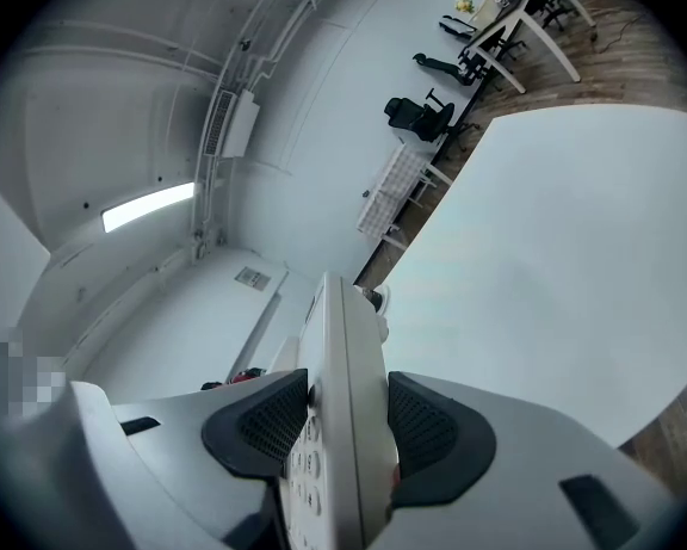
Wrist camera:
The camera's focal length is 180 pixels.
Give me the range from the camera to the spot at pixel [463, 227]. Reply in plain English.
From where the picture was taken, the spot at pixel [463, 227] is about 0.35 m away.

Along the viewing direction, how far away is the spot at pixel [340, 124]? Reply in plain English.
The z-distance from the camera to the spot at pixel [340, 124] is 2.30 m.

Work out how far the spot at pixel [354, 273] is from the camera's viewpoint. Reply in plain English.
From the lens, the spot at pixel [354, 273] is about 3.68 m away.

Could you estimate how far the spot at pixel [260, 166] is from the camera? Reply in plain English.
From the lens, the spot at pixel [260, 166] is about 2.70 m away.

